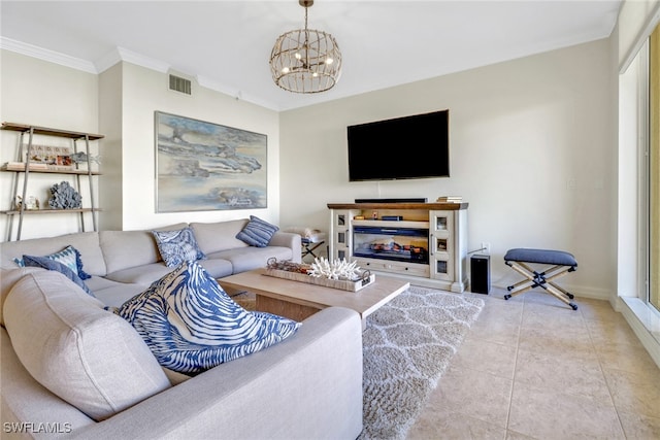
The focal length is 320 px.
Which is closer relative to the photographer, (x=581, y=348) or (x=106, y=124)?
(x=581, y=348)

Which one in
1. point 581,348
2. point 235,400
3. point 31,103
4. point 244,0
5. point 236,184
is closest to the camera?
point 235,400

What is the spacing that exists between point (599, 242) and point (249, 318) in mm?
3739

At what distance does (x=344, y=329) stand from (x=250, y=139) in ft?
14.1

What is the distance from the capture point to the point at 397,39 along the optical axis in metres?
3.29

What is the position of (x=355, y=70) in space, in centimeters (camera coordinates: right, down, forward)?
(32, -188, 403)

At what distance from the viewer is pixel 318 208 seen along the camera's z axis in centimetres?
516

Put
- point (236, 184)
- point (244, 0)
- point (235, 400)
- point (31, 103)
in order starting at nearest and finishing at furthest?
point (235, 400) < point (244, 0) < point (31, 103) < point (236, 184)

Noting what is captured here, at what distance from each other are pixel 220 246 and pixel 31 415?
319cm

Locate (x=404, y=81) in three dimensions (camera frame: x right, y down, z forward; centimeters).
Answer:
(100, -184, 426)

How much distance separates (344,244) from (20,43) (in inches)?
160

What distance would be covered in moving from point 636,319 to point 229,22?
13.7 ft

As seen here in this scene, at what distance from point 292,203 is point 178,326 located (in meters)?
4.58

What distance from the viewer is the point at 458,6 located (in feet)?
8.98

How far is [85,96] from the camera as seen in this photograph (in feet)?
12.0

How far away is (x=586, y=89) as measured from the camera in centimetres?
326

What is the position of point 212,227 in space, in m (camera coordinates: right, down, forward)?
(-1.42, 0.09, 3.89)

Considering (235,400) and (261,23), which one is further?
(261,23)

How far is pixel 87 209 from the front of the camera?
3410 millimetres

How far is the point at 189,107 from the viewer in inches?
162

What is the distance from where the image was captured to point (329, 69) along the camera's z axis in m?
3.78

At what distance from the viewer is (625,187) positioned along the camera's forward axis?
9.22 ft
